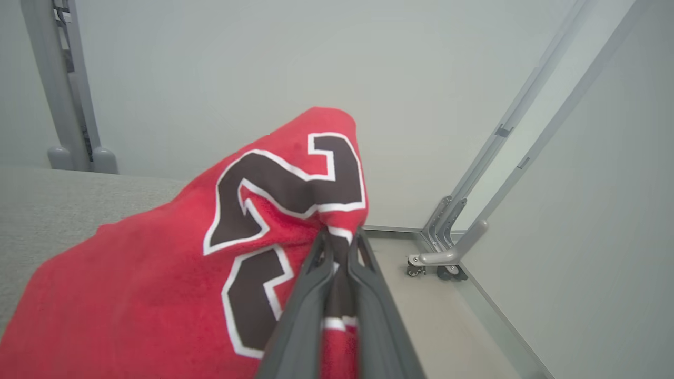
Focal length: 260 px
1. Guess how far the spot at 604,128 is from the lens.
Roughly 46.8 cm
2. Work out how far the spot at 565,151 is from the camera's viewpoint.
Roughly 53.1 cm
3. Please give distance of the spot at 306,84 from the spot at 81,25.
Roughly 39.6 cm
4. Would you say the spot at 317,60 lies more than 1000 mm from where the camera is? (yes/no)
No
